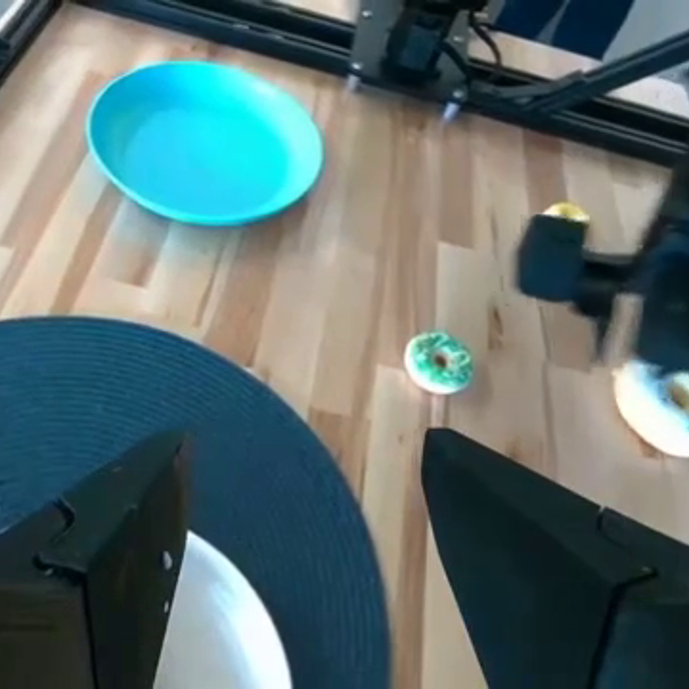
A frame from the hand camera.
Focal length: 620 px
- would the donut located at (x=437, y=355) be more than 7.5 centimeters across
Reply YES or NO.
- NO
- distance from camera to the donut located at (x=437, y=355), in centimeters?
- 46 centimeters
